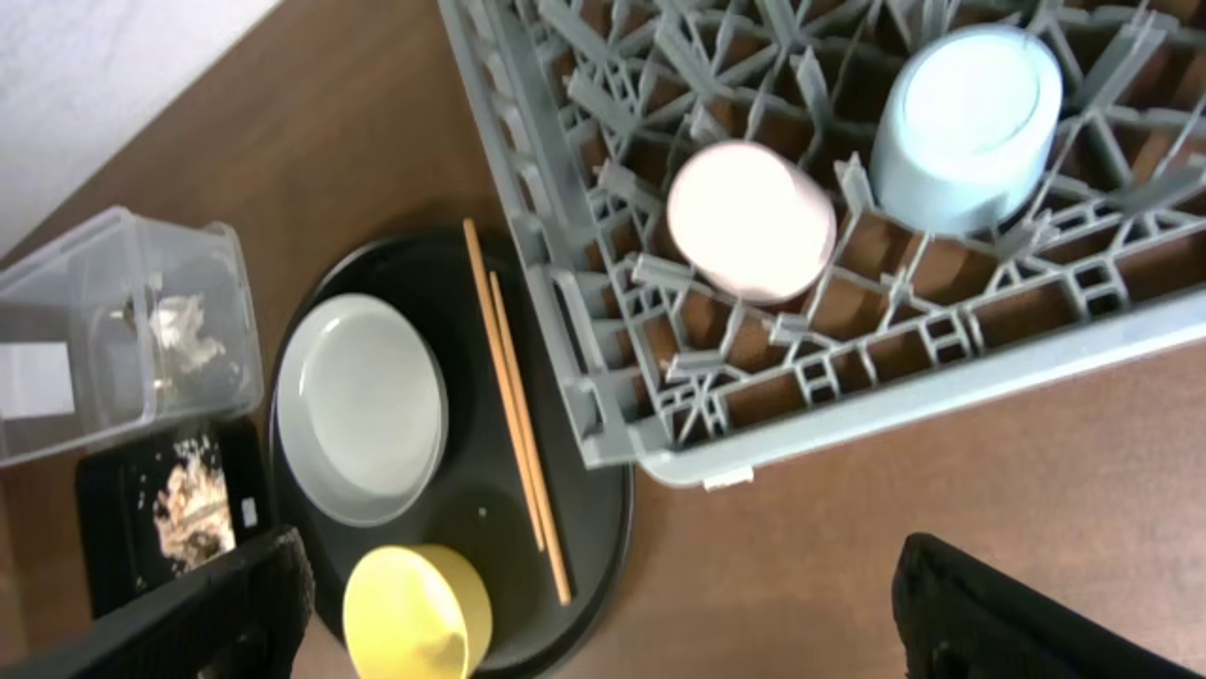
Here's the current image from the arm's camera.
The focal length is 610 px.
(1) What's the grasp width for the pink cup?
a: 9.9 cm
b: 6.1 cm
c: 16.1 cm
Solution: b
